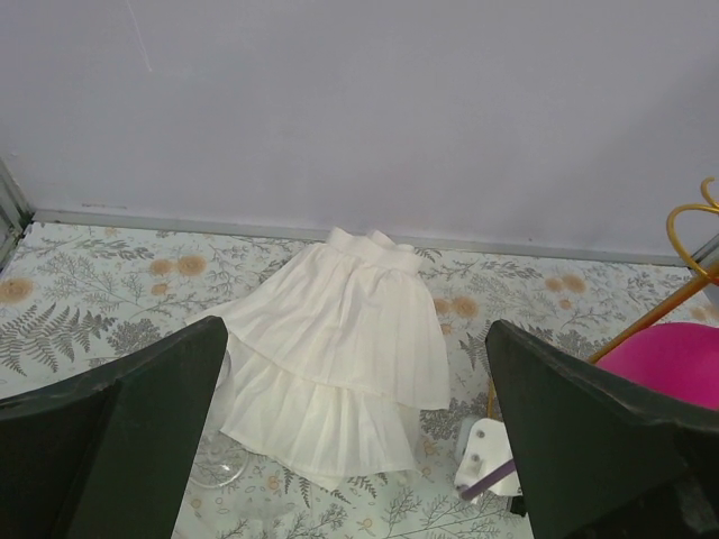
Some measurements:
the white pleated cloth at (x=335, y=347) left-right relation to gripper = left
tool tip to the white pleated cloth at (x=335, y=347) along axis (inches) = 7
